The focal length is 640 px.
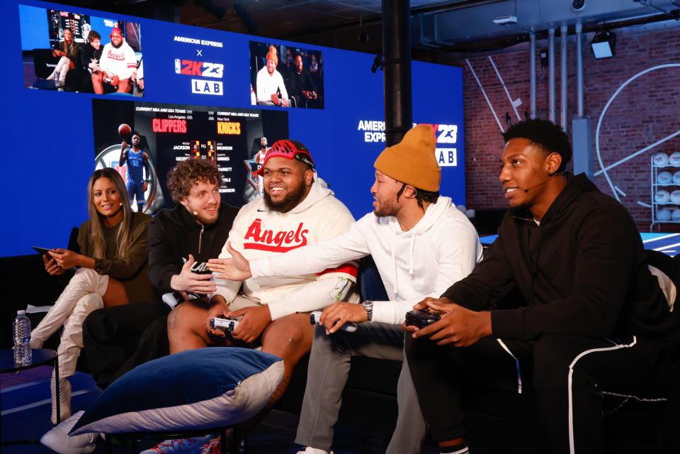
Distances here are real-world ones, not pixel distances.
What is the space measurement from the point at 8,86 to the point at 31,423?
163 inches

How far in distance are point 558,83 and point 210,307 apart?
31.5 ft

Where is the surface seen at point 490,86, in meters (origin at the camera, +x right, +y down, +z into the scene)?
(2.79, -2.61, 11.79)

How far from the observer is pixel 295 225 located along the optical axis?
294 cm

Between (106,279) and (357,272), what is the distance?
1.46 meters

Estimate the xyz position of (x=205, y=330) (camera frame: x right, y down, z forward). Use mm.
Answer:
(-581, 446, 2752)

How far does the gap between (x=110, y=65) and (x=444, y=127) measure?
254 inches

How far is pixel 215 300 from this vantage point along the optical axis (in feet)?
9.34

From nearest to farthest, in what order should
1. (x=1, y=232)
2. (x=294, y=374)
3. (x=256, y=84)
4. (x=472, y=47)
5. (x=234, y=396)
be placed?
(x=234, y=396)
(x=294, y=374)
(x=1, y=232)
(x=256, y=84)
(x=472, y=47)

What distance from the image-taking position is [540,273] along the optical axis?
2100 mm

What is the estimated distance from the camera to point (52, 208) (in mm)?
6496

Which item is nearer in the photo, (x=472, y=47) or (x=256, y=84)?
(x=256, y=84)

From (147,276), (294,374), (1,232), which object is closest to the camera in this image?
(294,374)

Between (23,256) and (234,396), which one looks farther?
(23,256)

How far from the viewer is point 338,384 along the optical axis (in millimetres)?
2381

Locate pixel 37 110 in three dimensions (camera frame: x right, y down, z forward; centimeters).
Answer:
(-302, -117, 636)

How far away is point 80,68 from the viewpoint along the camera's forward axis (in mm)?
6586

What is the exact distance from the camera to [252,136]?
27.2ft

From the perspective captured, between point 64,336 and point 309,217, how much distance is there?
1.43m

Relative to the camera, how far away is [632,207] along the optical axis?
1043 cm

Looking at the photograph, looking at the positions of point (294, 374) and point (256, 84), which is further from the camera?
point (256, 84)

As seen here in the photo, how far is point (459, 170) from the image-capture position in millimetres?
11797

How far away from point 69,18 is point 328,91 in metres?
3.96
